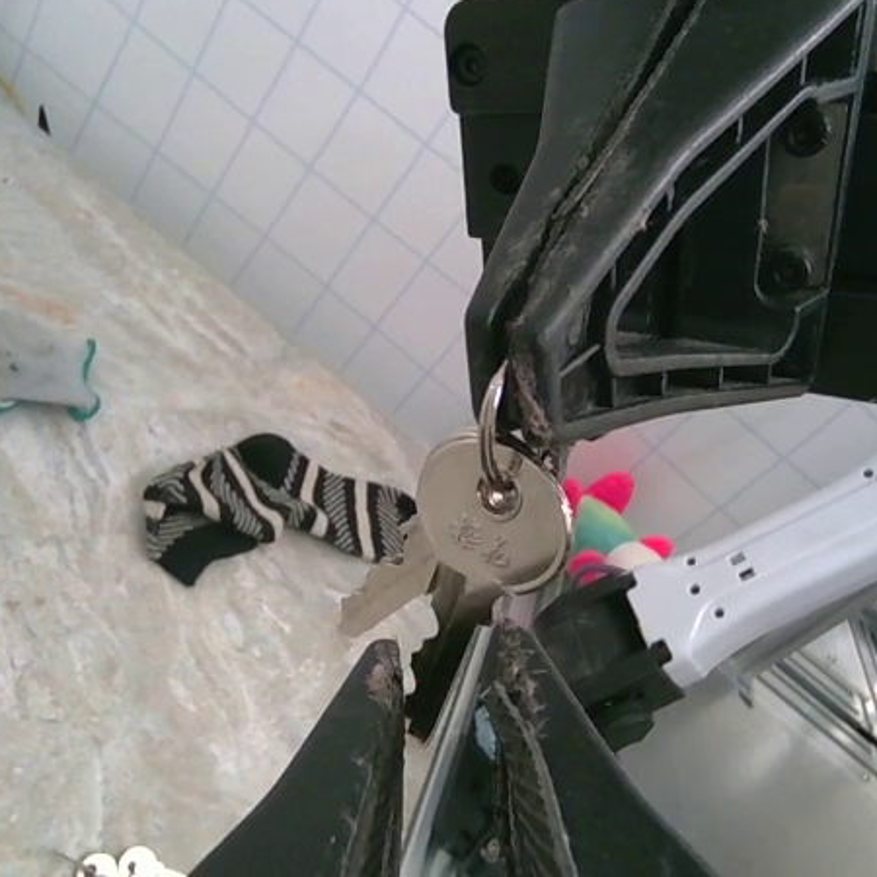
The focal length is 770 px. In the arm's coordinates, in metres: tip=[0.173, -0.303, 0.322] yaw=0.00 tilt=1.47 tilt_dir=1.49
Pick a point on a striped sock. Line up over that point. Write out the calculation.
Striped sock: pixel (219, 505)
Going straight down, the gripper lands at: (451, 676)
Error right in the image ≈ 0.024 m (measured parallel to the ground, though from here the point appears left of the landing spot)
Error up in the image ≈ 0.313 m
Image right, in the arm's axes = (cos(yaw), sin(yaw)) = (cos(0.00), sin(0.00)) = (1.000, 0.000)
Image up, in the arm's axes = (-sin(yaw), cos(yaw)) = (0.000, 1.000)
Move = error right * image right + error up * image up = 0.024 * (1.000, 0.000) + 0.313 * (0.000, 1.000) = (0.024, 0.313) m
Goal = tip + move = (0.173, -0.303) + (0.024, 0.313) = (0.197, 0.010) m
Length of the move = sqrt(0.024^2 + 0.313^2) = 0.314 m
Lined up before moving (within 0.02 m)? 0.314 >= 0.02, so no
